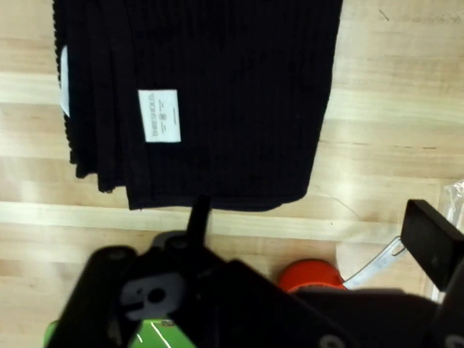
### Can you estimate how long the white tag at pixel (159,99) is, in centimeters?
That's around 4.0 centimeters.

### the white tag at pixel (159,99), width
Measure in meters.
0.028 meters wide.

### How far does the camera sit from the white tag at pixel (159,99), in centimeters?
Its depth is about 26.4 centimeters.

